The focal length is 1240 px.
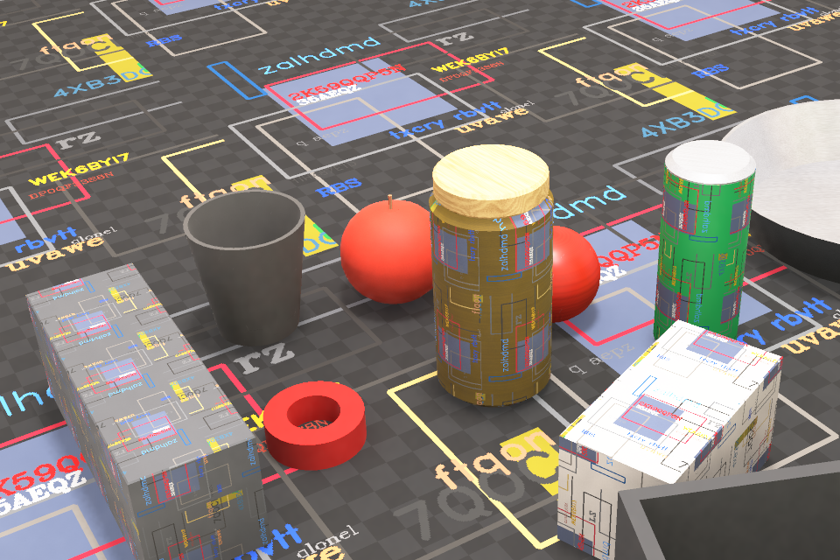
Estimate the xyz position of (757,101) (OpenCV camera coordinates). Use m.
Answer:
(0.302, -0.160, 1.113)

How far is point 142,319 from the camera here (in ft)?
2.378

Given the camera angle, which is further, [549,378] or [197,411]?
[549,378]

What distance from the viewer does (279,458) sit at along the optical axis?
0.724 meters

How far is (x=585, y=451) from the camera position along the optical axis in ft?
2.029

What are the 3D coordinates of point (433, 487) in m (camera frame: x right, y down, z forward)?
(0.008, 0.118, 0.703)

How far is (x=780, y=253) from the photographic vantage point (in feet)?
2.879

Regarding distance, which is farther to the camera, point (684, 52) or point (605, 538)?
point (684, 52)

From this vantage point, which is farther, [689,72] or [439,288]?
[689,72]

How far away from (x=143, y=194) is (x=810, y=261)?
524 mm

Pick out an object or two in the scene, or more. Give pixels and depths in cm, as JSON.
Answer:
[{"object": "jar", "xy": [492, 274], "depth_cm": 70.2}, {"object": "can", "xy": [703, 236], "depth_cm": 73.8}]

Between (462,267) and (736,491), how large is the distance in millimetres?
204

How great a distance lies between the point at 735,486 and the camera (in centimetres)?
58.4

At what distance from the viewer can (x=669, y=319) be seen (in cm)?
78.1

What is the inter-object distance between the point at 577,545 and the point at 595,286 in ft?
0.690

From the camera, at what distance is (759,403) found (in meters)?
0.664

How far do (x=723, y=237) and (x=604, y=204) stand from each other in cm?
23.5

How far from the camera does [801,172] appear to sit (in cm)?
98.8
